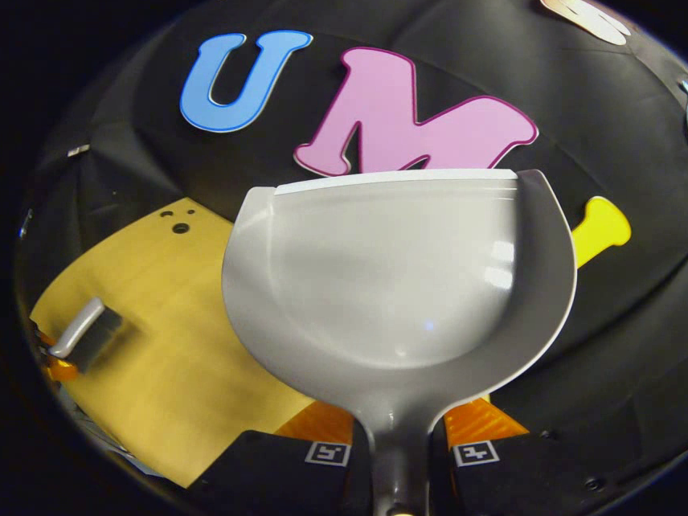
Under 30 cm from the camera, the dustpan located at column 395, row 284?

yep

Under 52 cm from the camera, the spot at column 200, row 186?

nope

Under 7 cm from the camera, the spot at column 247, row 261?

nope

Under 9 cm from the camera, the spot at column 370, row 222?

nope

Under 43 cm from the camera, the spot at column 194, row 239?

nope

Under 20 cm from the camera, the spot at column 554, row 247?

yep

